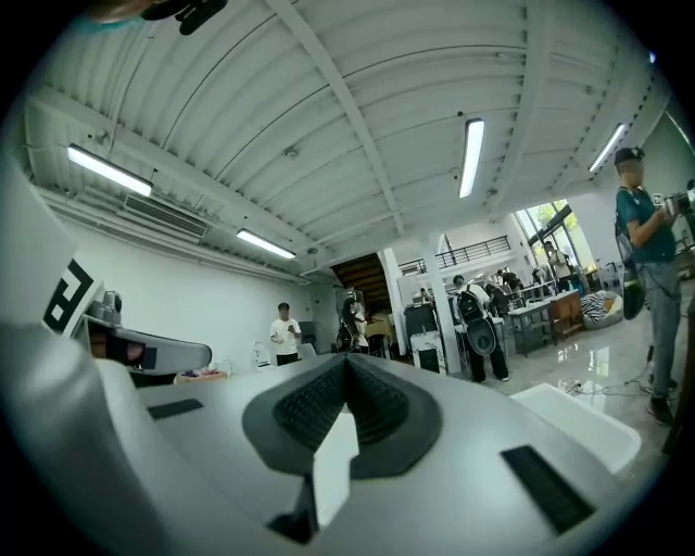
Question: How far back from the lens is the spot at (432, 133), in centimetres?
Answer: 129.1

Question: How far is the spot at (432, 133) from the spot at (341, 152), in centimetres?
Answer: 101.4

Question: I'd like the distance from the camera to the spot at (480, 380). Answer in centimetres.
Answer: 166.2

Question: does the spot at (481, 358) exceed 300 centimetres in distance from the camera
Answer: no

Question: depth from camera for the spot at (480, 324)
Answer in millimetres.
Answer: 1723

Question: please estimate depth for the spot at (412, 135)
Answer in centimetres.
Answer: 133.9

